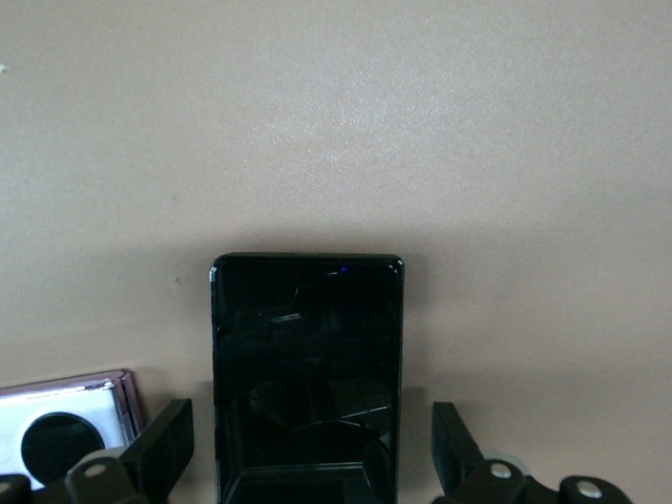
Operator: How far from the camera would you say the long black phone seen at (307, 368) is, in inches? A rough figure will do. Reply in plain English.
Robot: It's roughly 6 inches from the lens.
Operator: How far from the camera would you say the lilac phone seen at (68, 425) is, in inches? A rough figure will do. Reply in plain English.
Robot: It's roughly 6 inches from the lens.
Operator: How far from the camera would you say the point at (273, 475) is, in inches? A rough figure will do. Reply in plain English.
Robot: It's roughly 6 inches from the lens.
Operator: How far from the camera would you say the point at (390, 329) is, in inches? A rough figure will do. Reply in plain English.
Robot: It's roughly 6 inches from the lens.
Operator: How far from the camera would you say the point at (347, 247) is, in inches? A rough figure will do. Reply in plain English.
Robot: It's roughly 6 inches from the lens.
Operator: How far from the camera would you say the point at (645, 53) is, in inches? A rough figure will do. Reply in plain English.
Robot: It's roughly 6 inches from the lens.
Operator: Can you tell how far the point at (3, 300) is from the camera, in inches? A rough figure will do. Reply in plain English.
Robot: It's about 6 inches away.
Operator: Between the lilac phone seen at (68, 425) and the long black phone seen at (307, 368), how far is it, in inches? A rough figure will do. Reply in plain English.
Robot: About 4 inches.
